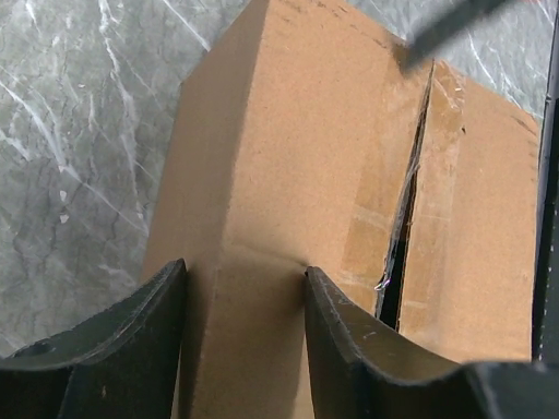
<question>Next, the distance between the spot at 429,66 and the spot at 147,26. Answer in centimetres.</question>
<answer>14.9 cm</answer>
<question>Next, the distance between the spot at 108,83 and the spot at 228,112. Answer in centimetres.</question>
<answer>10.3 cm</answer>
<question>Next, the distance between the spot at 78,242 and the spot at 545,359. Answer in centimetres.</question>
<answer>40.0 cm</answer>
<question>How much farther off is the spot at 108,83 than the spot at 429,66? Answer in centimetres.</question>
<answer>3.5 cm</answer>
